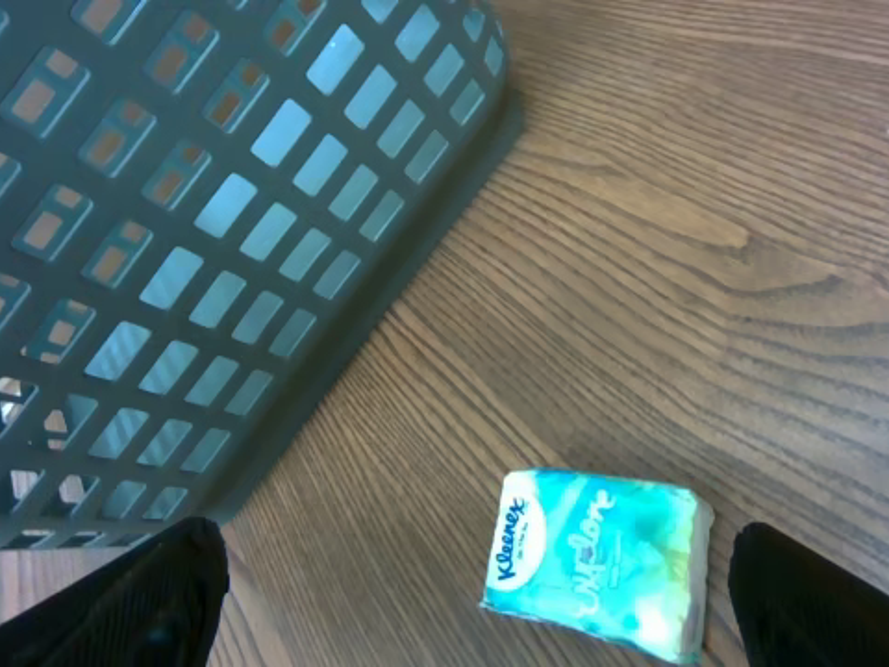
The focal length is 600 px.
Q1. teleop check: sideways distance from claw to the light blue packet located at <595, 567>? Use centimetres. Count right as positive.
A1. +3.7

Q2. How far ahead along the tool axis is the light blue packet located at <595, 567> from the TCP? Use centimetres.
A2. 7.7

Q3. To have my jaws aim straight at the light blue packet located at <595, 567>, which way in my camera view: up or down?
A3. down

